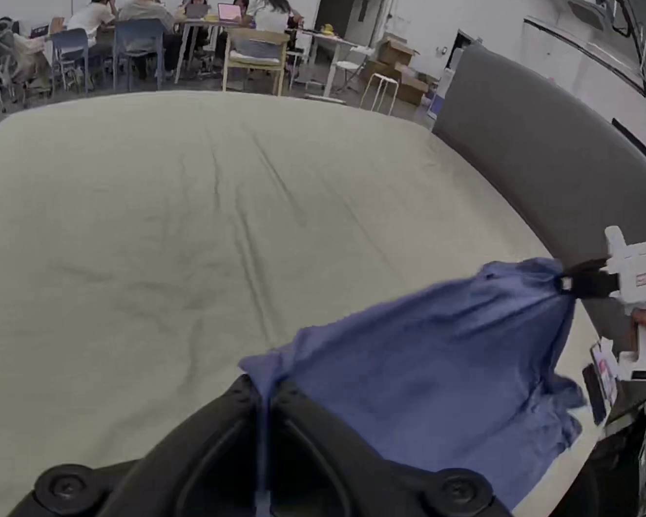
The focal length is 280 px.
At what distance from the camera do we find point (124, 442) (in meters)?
0.19

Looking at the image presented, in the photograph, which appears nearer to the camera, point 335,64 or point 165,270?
point 165,270

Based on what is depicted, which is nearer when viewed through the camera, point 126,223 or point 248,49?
point 126,223

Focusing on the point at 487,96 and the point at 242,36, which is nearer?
the point at 487,96

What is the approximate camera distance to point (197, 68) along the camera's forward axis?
3.01m

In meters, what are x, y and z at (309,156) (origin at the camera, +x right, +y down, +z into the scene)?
(-0.027, -0.260, 0.681)

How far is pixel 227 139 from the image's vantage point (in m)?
0.64

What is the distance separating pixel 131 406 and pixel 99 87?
3679mm

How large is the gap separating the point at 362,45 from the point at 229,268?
6997 mm

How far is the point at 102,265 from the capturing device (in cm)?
31.0

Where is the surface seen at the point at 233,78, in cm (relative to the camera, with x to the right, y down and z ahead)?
(-89.6, -200.1, 253.0)

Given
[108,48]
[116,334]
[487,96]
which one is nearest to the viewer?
[116,334]

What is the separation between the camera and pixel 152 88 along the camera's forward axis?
2232 millimetres

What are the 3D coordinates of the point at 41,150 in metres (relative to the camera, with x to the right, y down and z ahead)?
(-0.727, -0.302, 0.430)

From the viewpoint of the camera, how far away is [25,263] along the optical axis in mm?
254

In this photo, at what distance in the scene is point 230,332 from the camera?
0.32m

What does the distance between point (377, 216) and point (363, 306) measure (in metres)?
0.24

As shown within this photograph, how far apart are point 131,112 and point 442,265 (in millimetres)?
969

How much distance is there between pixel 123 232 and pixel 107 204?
8.9cm

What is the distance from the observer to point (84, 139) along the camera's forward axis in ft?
1.65

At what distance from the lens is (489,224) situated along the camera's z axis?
2.489 feet

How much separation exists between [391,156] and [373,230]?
0.42 m

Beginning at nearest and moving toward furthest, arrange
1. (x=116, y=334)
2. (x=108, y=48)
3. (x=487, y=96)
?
(x=116, y=334)
(x=487, y=96)
(x=108, y=48)
